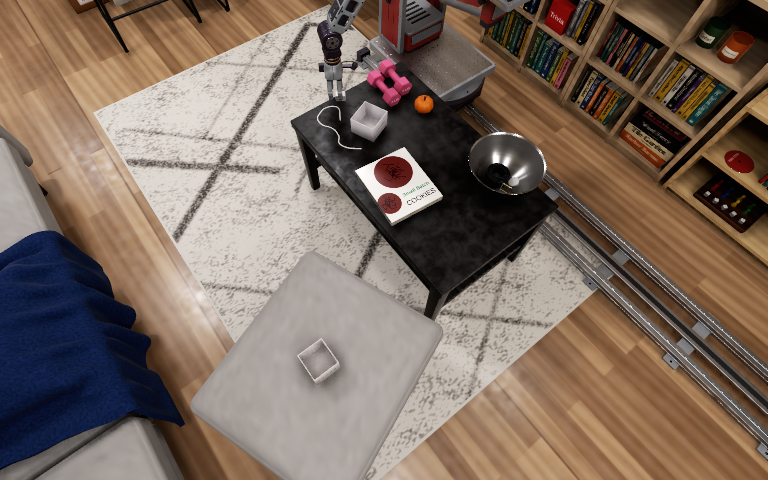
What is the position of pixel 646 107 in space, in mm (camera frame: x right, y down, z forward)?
(1248, -630, 2065)

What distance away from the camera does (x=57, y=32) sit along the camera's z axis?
2547 mm

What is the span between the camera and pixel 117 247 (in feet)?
6.312

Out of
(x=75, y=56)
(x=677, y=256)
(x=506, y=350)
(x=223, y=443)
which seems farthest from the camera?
(x=75, y=56)

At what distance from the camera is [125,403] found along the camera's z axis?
48.95 inches

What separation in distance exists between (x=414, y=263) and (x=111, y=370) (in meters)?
0.969

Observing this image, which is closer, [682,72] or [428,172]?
[428,172]

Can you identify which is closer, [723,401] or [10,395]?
[10,395]

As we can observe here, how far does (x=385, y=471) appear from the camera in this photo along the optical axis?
5.050 feet

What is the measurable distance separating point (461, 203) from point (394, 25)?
101.8 centimetres

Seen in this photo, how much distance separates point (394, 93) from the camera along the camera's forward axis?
5.514 ft

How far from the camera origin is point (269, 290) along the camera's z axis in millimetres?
1839

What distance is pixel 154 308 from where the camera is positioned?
180.1cm

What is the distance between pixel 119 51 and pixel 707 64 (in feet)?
9.524

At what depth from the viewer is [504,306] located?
5.984 ft

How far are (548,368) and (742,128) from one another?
4.531 ft

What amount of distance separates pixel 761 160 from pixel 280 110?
2219 millimetres

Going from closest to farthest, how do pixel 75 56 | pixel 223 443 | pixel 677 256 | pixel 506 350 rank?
pixel 223 443
pixel 506 350
pixel 677 256
pixel 75 56

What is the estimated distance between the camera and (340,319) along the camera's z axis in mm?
1378

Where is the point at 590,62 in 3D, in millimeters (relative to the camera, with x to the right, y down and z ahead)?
(978, -841, 2058)

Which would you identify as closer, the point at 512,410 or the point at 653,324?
the point at 512,410

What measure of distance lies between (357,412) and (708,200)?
188.9cm

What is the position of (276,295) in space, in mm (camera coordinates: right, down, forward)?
(-352, 182, 1422)
